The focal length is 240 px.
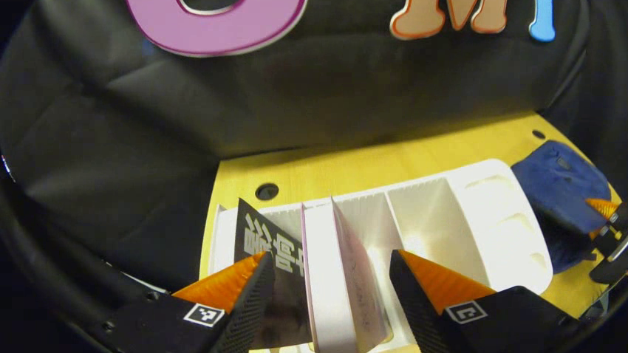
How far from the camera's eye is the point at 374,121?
16.87 inches

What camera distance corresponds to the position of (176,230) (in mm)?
526

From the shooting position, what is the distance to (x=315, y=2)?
0.217 metres

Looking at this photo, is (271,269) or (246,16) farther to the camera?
(246,16)

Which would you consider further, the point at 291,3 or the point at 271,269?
the point at 291,3

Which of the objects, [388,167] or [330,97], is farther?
[388,167]

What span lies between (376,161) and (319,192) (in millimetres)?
153

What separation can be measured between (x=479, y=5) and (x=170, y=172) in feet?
2.326

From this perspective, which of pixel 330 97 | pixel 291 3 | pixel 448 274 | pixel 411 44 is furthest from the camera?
pixel 330 97

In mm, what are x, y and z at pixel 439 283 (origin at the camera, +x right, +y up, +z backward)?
(61, -63, -96)

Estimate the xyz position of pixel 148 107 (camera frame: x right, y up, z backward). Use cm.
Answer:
(-30.0, 12.8, -32.9)

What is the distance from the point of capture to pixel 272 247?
0.229 metres

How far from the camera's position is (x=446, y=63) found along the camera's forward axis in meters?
0.309

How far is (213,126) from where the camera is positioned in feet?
1.306

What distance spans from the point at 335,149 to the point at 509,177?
0.391 m

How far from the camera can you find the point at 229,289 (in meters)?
0.102

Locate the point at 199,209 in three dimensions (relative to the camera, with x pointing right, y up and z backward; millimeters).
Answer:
(-300, -103, -567)

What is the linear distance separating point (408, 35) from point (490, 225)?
1.005 feet

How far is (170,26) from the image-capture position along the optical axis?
21.5 centimetres

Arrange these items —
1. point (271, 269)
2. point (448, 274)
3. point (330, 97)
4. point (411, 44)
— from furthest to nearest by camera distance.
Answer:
point (330, 97), point (411, 44), point (271, 269), point (448, 274)

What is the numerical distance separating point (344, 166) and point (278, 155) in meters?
0.161

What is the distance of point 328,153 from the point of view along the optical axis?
1.803ft

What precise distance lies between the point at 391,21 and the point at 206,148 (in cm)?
43.2
